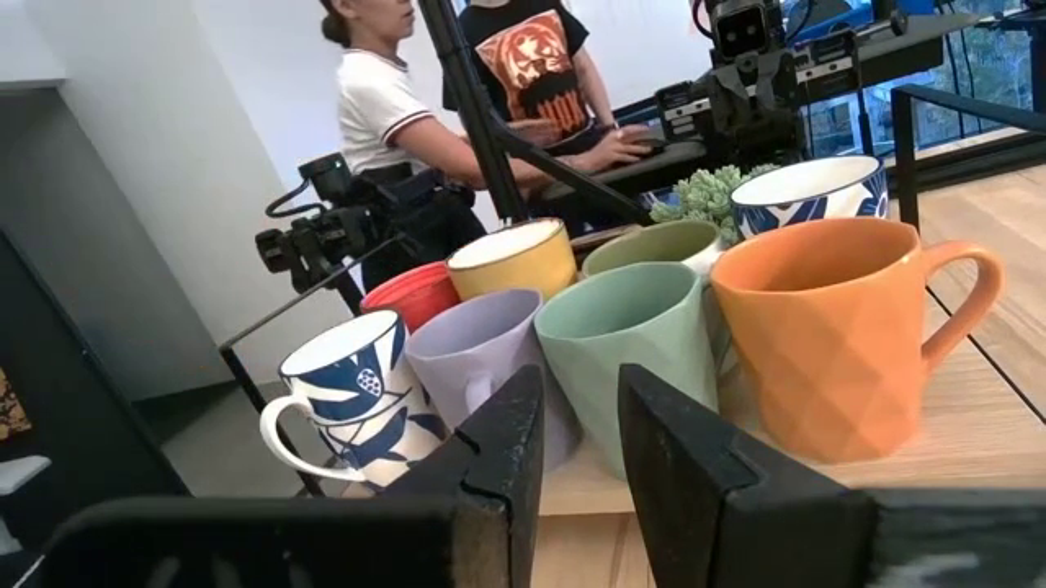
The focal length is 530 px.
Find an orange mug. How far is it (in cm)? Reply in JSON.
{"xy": [847, 348], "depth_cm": 22.2}
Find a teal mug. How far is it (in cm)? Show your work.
Pixel: (633, 334)
Endpoints: (569, 398), (703, 323)
Apparent size = sqrt((703 - 569)^2 + (398 - 323)^2) = 154 px
Physical size: about 7.6 cm
Depth = focal length * physical size / apparent size = 530 * 7.6 / 154 = 26.2 cm
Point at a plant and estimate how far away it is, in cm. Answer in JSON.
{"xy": [703, 190], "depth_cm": 44.5}
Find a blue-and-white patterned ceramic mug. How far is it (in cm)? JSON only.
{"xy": [772, 206], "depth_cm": 29.5}
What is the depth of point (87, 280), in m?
3.49
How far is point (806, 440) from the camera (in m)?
0.26
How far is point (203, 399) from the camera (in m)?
3.88
